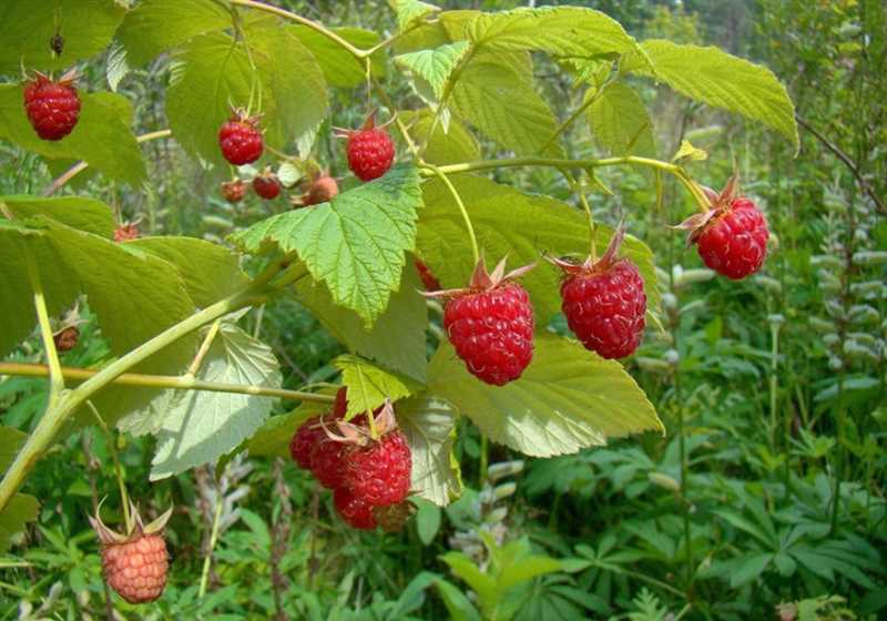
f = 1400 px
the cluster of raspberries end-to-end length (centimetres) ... 3
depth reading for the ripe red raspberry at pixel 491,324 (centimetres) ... 26
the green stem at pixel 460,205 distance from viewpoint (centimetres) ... 26
